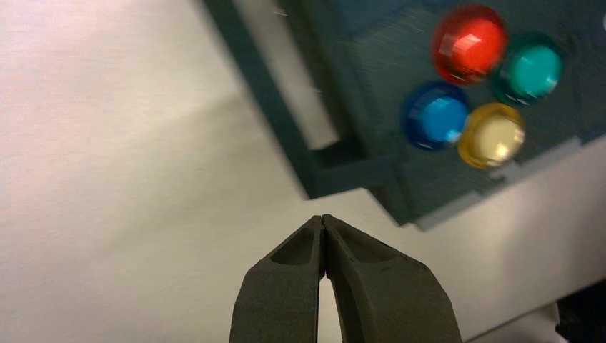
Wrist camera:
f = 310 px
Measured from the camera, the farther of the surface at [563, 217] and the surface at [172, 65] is the surface at [563, 217].
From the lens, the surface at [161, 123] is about 8.5 inches away.
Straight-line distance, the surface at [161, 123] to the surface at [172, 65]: 1.6 inches.
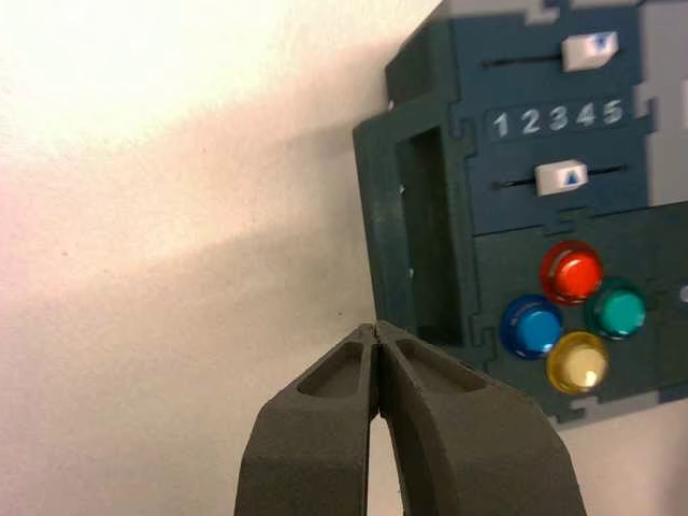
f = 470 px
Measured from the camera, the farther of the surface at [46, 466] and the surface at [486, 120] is the surface at [46, 466].
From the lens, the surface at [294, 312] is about 11.8 inches away.
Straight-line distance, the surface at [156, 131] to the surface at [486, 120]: 7.3 inches.
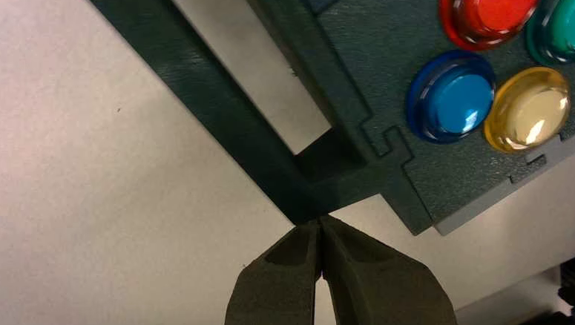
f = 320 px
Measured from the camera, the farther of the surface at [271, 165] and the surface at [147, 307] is the surface at [147, 307].
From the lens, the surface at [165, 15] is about 3.4 inches away.
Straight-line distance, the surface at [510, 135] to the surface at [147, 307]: 10.2 inches.
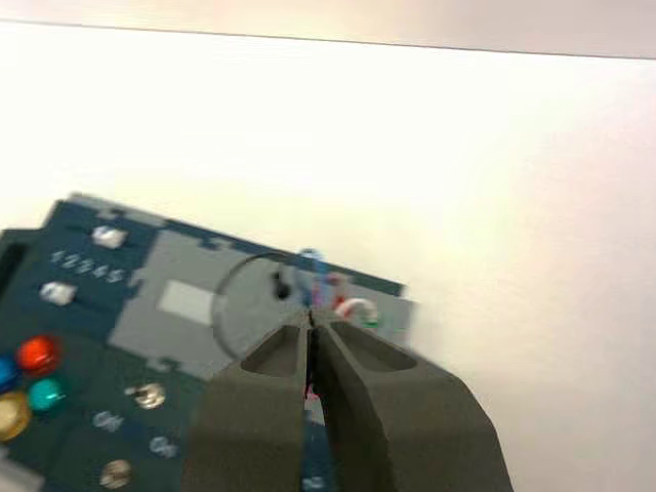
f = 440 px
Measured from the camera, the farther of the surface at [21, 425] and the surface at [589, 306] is the surface at [589, 306].
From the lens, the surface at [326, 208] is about 17.5 inches away.
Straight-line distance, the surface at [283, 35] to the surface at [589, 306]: 17.6 inches.
